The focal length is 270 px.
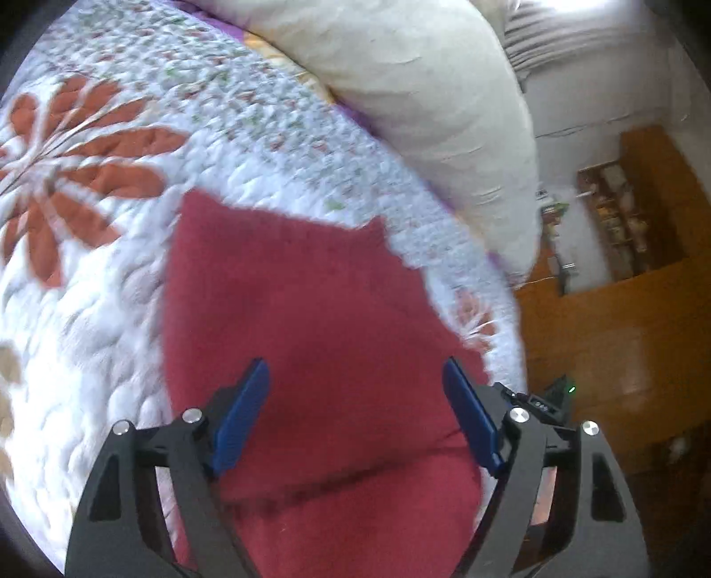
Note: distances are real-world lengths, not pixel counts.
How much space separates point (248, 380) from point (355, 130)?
0.35 meters

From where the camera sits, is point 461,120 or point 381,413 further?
point 461,120

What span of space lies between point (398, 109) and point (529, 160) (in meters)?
0.32

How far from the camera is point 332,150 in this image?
0.931 ft

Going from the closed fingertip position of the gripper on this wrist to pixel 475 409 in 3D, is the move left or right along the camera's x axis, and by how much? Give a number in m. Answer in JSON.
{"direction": "right", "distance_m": 0.041}

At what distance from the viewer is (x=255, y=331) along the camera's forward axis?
164mm

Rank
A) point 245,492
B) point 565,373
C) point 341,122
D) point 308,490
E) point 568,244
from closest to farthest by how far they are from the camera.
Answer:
point 245,492 < point 308,490 < point 341,122 < point 565,373 < point 568,244

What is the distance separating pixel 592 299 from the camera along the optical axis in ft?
4.40

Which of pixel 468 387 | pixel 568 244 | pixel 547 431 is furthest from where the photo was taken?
pixel 568 244

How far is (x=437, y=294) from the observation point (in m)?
0.41

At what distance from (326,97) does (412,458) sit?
1.471ft

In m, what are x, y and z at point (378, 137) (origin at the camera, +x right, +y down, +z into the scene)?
(0.034, -0.243, 0.378)

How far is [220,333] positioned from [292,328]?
55 millimetres

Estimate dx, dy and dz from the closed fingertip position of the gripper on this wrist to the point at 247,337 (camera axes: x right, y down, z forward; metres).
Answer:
(-0.067, -0.008, 0.027)

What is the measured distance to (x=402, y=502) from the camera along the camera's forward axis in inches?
8.40

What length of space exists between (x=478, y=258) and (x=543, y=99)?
5.881 ft

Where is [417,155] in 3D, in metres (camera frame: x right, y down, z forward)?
(0.100, -0.230, 0.410)

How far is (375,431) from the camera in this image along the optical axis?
0.22m

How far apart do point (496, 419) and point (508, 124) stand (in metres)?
0.48

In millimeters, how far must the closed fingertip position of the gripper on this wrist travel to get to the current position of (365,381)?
108

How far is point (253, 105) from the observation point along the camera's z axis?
8.06 inches

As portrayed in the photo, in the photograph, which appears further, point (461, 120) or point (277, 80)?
point (461, 120)

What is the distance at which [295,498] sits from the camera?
14.2cm

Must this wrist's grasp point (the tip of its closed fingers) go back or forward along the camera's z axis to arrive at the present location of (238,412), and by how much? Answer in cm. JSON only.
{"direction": "back", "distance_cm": 5.1}

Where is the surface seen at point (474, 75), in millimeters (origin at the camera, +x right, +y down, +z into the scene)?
(169, -313, 273)

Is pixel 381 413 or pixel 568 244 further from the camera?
pixel 568 244

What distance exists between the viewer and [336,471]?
0.574 feet
